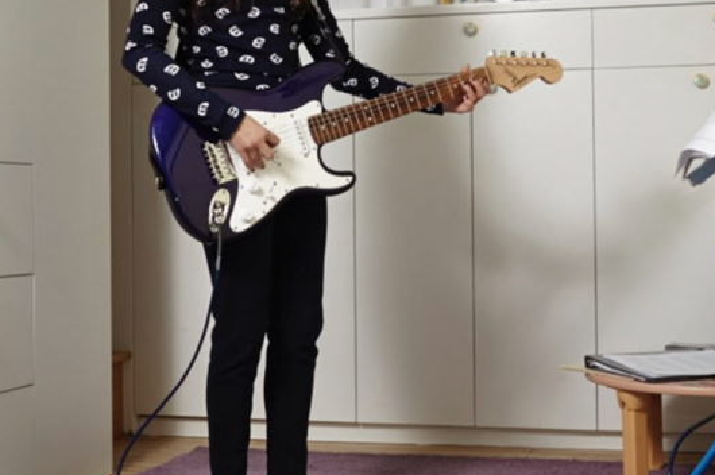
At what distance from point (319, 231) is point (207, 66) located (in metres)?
0.36

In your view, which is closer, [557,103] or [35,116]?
[35,116]

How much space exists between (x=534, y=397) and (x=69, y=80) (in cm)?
131

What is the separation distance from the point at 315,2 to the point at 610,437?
133 centimetres

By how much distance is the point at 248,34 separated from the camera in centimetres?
220

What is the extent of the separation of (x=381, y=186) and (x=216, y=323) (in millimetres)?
978

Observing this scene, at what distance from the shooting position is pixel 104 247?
277 centimetres

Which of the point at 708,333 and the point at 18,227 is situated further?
the point at 708,333

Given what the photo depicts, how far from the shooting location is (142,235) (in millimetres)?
3310

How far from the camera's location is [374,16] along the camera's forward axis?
305 cm

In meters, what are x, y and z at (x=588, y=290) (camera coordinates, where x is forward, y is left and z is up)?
(2.97, -0.54, -0.12)

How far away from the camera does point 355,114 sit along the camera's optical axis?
2.20 m

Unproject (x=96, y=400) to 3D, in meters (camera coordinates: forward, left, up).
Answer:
(2.73, 0.56, -0.35)

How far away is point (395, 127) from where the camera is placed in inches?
121

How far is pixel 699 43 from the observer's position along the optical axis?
2.88 metres

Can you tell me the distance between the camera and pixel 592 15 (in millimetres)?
2930

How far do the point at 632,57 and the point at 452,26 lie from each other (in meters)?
0.43

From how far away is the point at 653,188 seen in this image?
9.58 ft

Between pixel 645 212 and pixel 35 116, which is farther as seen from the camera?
pixel 645 212

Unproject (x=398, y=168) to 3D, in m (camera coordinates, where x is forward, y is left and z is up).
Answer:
(3.08, -0.10, 0.17)

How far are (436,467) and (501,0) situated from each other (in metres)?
1.16
